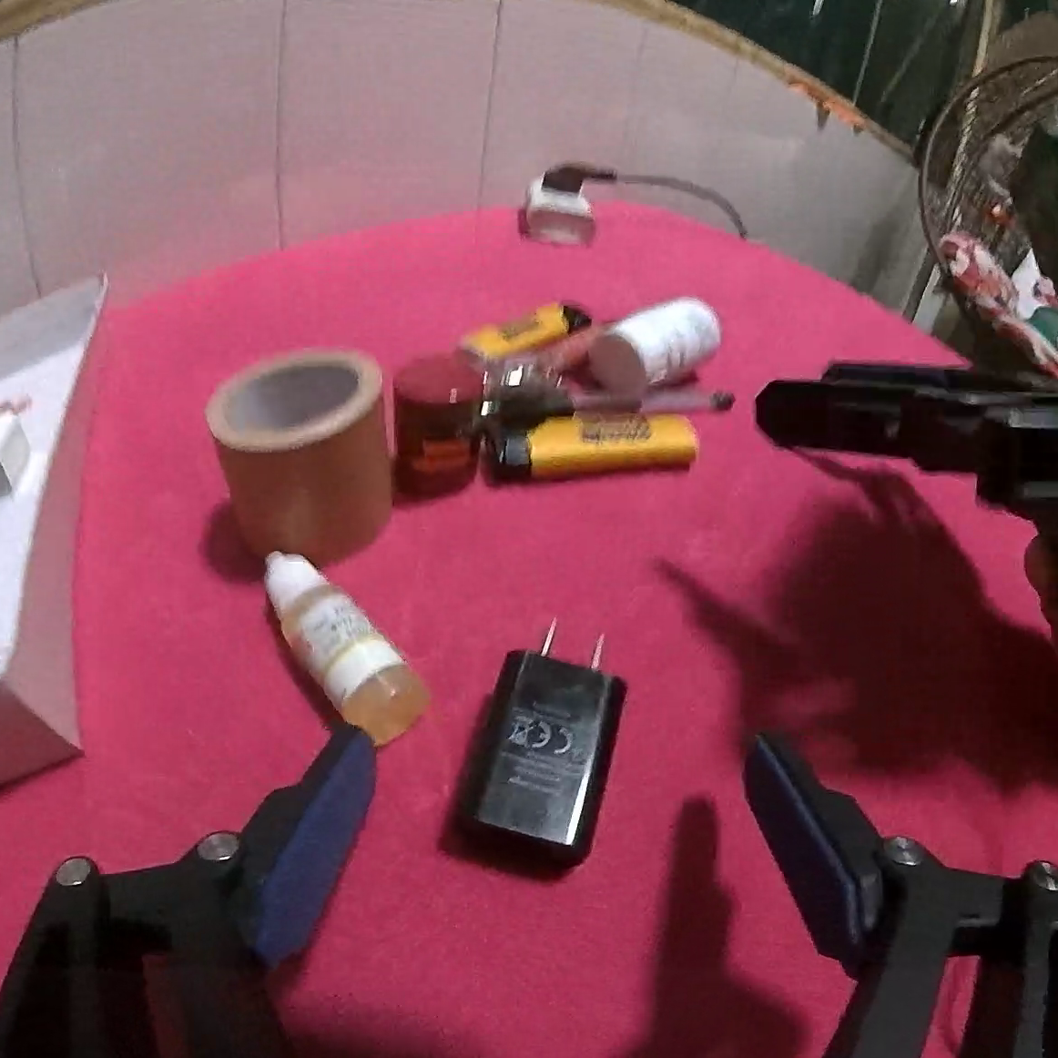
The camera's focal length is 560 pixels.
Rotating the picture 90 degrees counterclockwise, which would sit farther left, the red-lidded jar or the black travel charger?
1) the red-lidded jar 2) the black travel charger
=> 1)
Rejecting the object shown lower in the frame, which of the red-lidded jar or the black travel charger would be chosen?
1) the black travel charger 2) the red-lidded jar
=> 2)
